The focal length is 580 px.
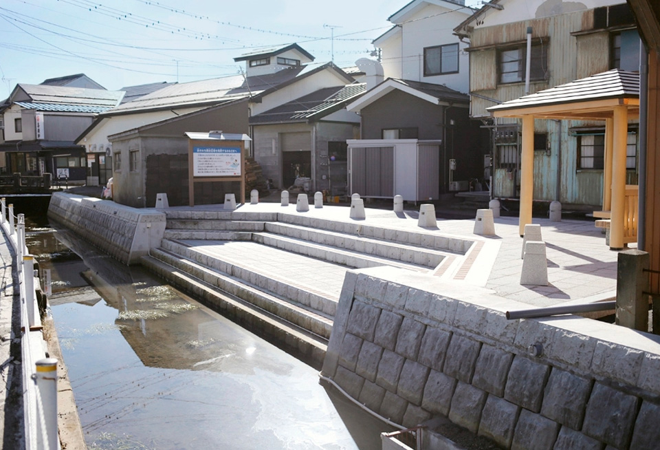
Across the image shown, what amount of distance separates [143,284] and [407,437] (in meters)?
10.6

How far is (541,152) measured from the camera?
1939 centimetres

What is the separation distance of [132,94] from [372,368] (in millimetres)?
39922

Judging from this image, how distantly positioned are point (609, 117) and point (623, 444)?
379 inches

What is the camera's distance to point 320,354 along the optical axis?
28.4 feet

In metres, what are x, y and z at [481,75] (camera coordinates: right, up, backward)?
(5.52, 5.44, -21.09)

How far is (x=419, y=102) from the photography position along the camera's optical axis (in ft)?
78.2

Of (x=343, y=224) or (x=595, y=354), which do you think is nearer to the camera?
(x=595, y=354)

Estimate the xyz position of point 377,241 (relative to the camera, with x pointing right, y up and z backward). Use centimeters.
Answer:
(104, -37, -1280)

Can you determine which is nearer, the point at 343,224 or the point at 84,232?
the point at 343,224

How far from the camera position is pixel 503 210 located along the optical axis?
2003 centimetres

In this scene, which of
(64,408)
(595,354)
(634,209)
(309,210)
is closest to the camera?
(595,354)

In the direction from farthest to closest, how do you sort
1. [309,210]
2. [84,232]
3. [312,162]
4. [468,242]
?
[312,162]
[84,232]
[309,210]
[468,242]

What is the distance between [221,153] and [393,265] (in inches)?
428

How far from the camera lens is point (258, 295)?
436 inches

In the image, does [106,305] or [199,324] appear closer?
[199,324]

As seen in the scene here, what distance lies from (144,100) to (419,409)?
3483 centimetres

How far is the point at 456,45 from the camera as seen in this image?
26062mm

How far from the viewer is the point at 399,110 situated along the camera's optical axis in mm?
24594

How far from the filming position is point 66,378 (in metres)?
7.60

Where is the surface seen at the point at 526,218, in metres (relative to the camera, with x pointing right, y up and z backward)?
(3.87, 0.13, -11.41)

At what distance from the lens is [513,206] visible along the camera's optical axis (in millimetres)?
20359

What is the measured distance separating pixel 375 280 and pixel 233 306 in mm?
4784
